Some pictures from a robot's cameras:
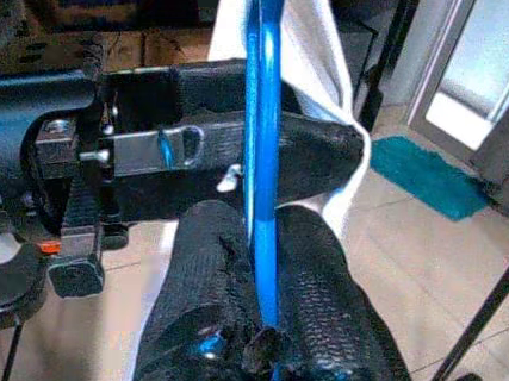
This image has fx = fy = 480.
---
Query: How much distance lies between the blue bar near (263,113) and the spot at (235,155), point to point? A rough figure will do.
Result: 0.04 m.
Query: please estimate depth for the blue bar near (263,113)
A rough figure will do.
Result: 0.09 m.
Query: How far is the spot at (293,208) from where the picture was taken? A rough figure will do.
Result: 0.09 m.
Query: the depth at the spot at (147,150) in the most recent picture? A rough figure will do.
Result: 0.13 m.
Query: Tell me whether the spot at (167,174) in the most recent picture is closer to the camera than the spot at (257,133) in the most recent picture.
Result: No.
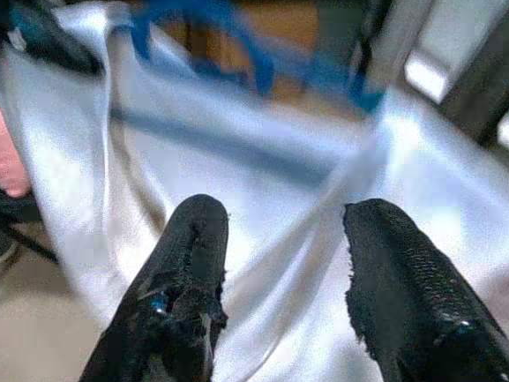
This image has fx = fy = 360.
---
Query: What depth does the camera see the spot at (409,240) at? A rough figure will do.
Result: 0.07 m.
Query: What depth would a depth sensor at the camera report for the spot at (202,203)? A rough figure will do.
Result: 0.09 m.
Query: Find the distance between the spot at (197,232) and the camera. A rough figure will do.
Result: 0.08 m.
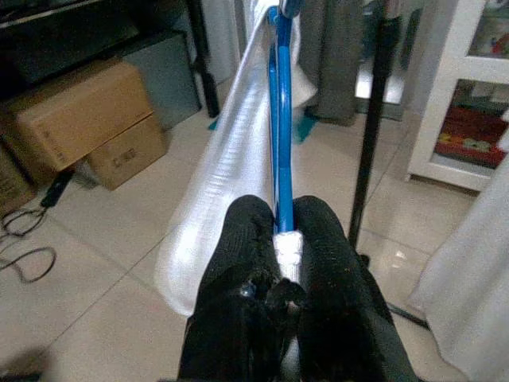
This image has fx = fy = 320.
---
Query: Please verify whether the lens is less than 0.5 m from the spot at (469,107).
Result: No.
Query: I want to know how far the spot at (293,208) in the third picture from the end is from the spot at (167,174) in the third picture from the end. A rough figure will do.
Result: 0.05 m.
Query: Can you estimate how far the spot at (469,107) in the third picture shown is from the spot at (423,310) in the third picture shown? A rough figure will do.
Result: 0.63 m.
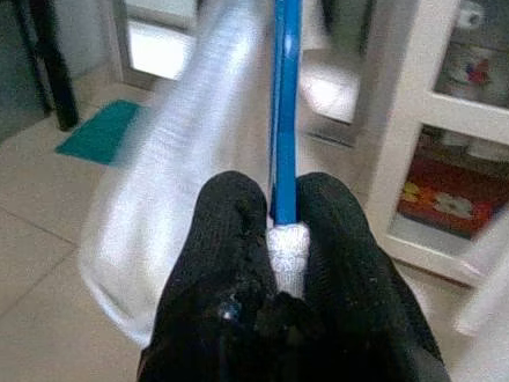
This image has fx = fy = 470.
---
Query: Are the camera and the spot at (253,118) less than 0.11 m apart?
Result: No.
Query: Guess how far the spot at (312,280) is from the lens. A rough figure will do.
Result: 0.07 m.
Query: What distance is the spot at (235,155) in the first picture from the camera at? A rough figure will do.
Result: 0.12 m.
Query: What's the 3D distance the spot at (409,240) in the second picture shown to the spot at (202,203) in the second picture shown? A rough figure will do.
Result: 0.05 m.
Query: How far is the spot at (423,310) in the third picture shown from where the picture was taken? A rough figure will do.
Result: 0.79 m.
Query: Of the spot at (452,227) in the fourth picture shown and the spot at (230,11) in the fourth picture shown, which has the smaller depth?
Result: The spot at (230,11) in the fourth picture shown.
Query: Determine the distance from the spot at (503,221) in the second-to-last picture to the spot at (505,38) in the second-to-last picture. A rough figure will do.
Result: 0.61 m.
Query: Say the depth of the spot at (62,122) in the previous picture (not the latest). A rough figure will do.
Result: 1.06 m.
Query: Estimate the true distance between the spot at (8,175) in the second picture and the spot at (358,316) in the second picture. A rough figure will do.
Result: 0.83 m.
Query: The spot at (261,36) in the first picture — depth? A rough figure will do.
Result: 0.09 m.
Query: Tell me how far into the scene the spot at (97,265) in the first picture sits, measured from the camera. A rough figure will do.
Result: 0.12 m.
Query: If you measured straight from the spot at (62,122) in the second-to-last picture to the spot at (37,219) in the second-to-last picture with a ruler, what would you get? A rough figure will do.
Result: 0.43 m.
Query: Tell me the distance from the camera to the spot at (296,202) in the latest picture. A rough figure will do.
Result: 0.09 m.
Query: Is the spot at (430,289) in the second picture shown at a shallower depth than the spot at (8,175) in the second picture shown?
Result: Yes.
